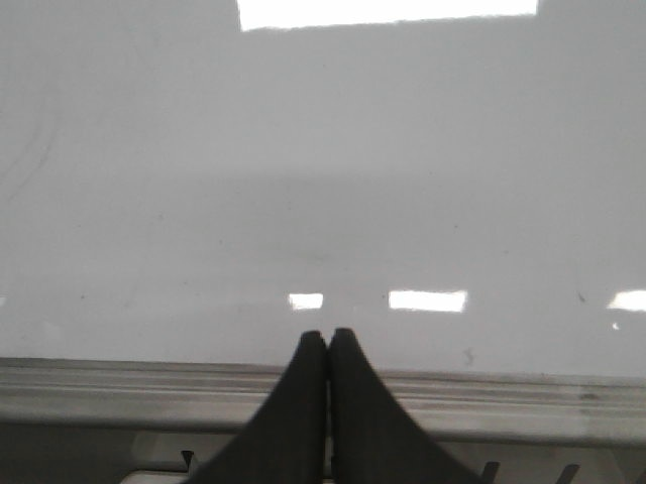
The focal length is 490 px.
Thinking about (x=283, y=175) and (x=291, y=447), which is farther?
(x=283, y=175)

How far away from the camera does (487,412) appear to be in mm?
159

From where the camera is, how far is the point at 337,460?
70 mm

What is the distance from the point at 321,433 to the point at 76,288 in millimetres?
125

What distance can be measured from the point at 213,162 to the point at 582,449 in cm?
15.3

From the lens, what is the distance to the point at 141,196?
169mm

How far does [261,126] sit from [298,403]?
0.363 feet

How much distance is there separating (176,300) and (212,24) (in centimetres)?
9.6

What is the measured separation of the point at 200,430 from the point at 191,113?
0.11 m

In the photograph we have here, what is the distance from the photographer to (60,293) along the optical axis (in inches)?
6.61

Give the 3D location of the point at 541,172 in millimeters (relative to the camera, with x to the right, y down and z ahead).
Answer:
(72, -20, 166)

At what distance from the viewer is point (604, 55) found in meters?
0.17

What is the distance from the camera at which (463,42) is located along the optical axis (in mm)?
169

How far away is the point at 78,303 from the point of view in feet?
0.55

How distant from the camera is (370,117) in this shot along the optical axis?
169 millimetres

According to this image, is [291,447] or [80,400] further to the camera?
[80,400]

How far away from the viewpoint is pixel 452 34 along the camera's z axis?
169 millimetres

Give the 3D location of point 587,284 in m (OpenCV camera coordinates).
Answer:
(0.086, 0.017, 0.163)

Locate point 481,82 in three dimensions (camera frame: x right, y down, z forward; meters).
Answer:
(0.052, -0.051, 0.168)

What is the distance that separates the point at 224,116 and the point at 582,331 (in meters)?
0.14
